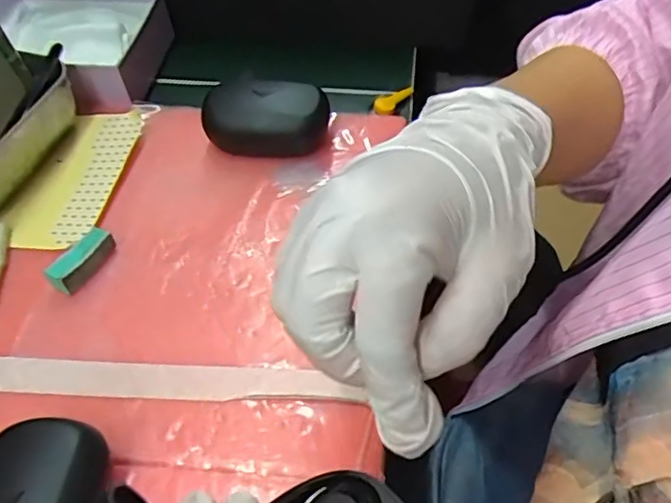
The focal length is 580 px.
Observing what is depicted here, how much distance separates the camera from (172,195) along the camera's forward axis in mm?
396

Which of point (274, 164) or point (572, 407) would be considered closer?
point (572, 407)

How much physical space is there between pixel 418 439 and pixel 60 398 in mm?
206

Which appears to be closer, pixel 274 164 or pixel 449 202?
pixel 449 202

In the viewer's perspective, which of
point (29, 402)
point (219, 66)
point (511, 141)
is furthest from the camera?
point (219, 66)

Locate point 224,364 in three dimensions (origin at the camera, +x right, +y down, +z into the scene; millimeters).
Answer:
(-59, 61, 317)

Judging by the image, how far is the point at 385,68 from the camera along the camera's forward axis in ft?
1.630

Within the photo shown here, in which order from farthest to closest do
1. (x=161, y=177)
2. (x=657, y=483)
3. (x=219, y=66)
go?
(x=219, y=66)
(x=161, y=177)
(x=657, y=483)

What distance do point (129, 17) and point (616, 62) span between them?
0.381 metres

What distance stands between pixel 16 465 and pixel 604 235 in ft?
1.061

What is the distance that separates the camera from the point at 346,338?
0.196m

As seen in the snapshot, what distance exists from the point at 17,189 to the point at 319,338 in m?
0.287

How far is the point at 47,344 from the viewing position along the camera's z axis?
32.8 cm

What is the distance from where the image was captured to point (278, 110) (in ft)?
1.304

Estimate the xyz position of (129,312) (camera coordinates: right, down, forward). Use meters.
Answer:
(-0.116, 0.035, 0.338)

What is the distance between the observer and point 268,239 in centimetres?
36.8

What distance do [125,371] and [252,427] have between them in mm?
76

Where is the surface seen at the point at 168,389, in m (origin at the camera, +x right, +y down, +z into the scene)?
(-0.086, 0.072, 0.310)

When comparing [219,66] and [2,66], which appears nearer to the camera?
[2,66]

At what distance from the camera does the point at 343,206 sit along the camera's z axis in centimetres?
19.5

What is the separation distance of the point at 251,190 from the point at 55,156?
0.456ft

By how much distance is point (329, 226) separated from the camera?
19.4cm

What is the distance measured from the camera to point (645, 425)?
0.193m
